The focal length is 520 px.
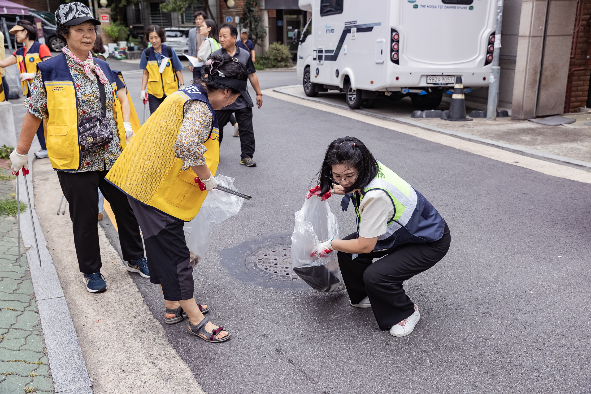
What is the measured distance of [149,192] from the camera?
2932mm

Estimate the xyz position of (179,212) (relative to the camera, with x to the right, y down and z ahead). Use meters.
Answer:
(-0.66, 0.09, 3.00)

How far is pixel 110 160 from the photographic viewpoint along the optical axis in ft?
11.7

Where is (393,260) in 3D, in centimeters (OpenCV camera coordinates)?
(59, 38, 312)

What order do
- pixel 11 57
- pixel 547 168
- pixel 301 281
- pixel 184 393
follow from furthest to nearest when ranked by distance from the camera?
pixel 11 57
pixel 547 168
pixel 301 281
pixel 184 393

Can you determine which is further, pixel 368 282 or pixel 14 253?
pixel 14 253

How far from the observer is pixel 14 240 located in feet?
14.9

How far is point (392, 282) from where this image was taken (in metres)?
3.09

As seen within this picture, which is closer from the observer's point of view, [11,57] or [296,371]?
[296,371]

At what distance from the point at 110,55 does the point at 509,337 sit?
28297mm

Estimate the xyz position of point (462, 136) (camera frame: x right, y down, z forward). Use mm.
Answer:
(2676, -966, 8391)

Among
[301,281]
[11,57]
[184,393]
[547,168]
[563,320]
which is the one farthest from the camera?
[11,57]

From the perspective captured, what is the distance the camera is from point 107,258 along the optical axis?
14.2 feet

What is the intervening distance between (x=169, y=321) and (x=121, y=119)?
1479mm

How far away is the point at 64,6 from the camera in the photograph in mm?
3270

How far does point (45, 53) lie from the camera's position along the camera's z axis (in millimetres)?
7020

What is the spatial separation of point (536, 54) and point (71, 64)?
27.7 feet

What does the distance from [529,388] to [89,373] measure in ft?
7.64

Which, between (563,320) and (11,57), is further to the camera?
(11,57)

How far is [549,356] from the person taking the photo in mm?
2906

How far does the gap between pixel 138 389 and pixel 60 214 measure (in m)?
3.11

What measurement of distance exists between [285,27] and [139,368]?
87.1 feet

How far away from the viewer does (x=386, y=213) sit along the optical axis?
288cm
